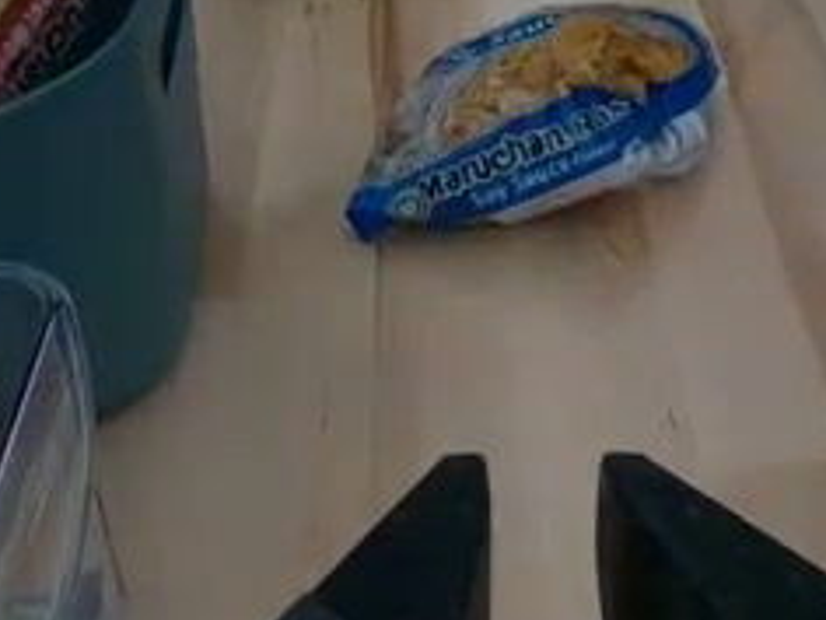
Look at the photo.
Prompt: How long is the yellow-and-blue noodle packet @ (544, 117) (cm)? Use a full sentence.
Response: From one end to the other, the yellow-and-blue noodle packet @ (544, 117) is roughly 12.6 cm.

Prompt: depth from camera for the yellow-and-blue noodle packet @ (544, 117)
[cm] Use a full sentence.
Response: The yellow-and-blue noodle packet @ (544, 117) lies at roughly 37.3 cm from the camera.

